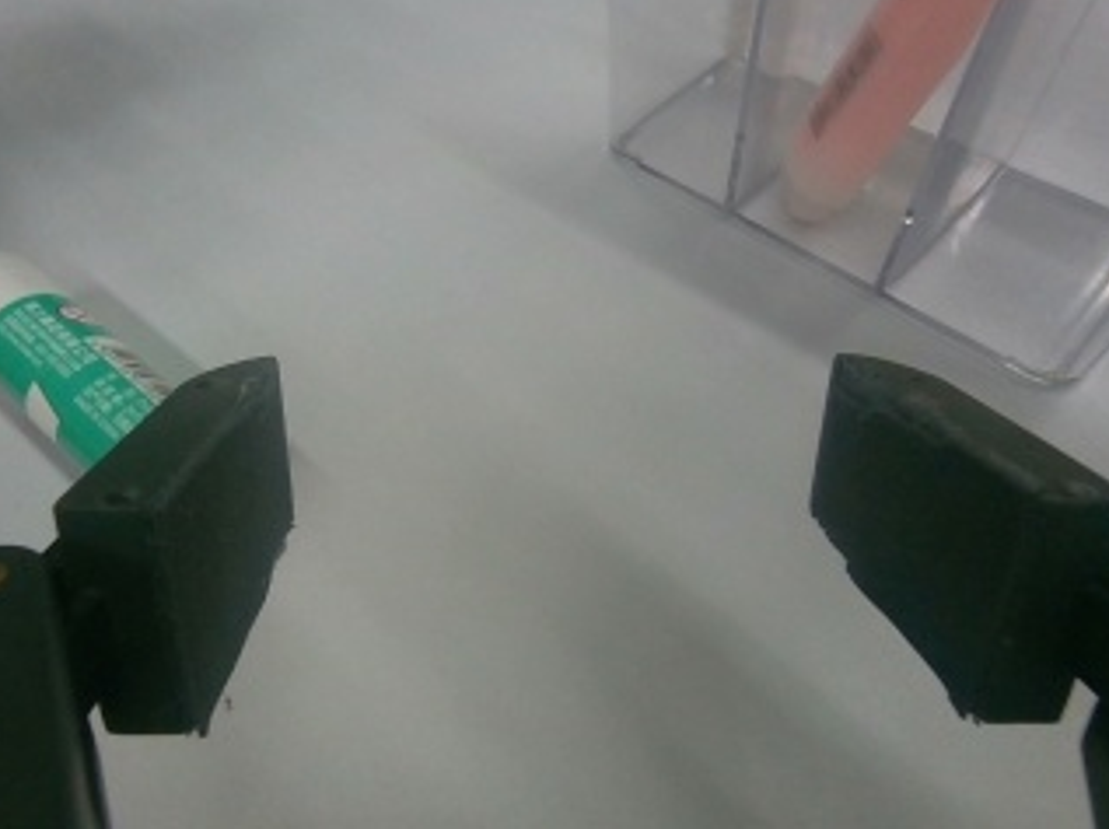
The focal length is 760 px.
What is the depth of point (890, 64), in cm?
13.6
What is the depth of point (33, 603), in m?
0.062
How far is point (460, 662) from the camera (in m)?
0.139
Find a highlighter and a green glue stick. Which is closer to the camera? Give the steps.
Highlighter: at (918, 33), depth ≈ 12.8 cm
Green glue stick: at (75, 379), depth ≈ 15.4 cm
Depths: 12.8 < 15.4
Closer: highlighter
